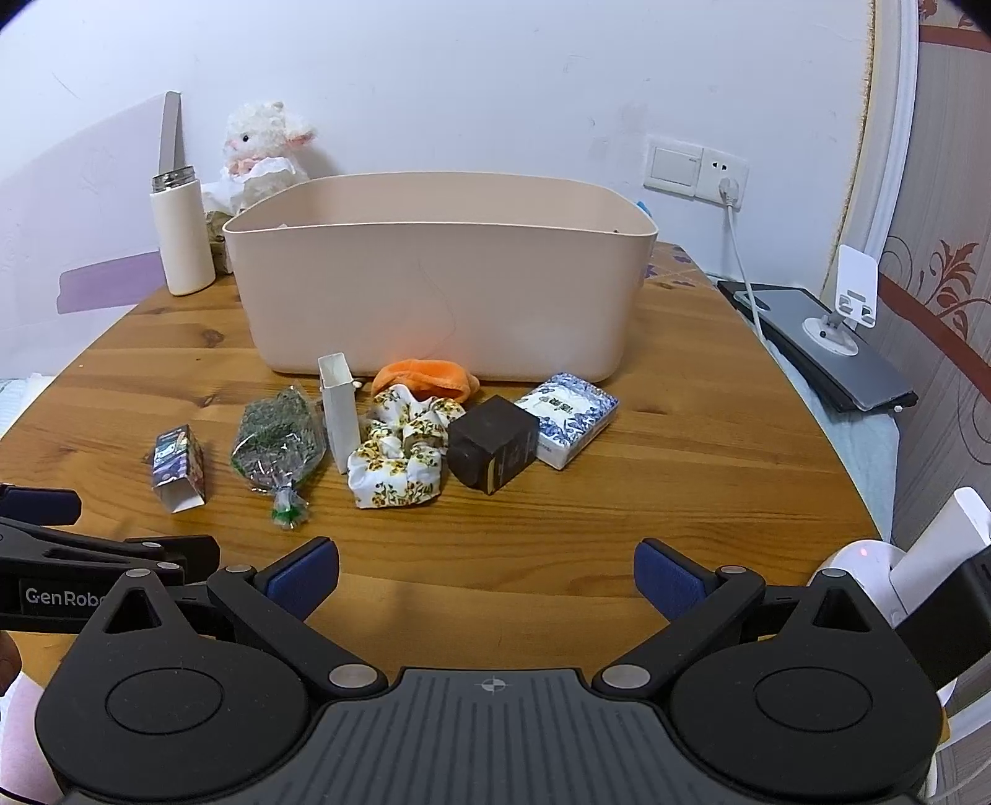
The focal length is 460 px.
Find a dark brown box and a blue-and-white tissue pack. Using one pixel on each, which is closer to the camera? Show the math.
Dark brown box: pixel (493, 449), depth ≈ 22.8 cm
Blue-and-white tissue pack: pixel (567, 415), depth ≈ 26.6 cm
Compare the depths: 22.8 < 26.6
Answer: dark brown box
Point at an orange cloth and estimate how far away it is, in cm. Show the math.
Position in the image: (428, 378)
Edges: (375, 376), (479, 384)
Apparent size = √((479 - 375)² + (384 - 376)²) = 104 px
Actual size ≈ 6.6 cm
Depth = focal length · actual size / apparent size = 460 · 6.6 / 104 = 29.2 cm
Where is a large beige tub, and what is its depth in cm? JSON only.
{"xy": [434, 279], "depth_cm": 26.2}
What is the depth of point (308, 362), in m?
0.310
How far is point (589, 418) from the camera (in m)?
0.268
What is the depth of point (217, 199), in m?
0.470
